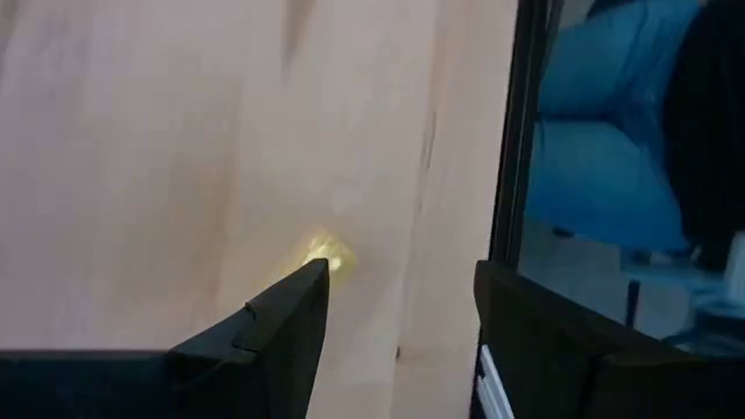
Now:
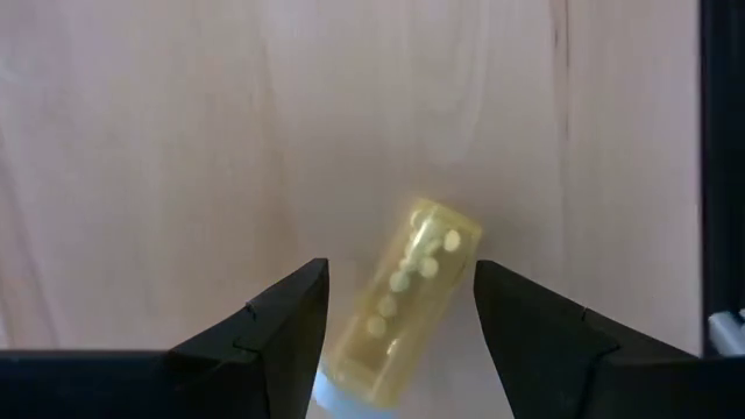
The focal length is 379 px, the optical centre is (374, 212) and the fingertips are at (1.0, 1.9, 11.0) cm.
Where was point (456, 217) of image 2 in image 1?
[342, 246]
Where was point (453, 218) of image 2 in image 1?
[339, 247]
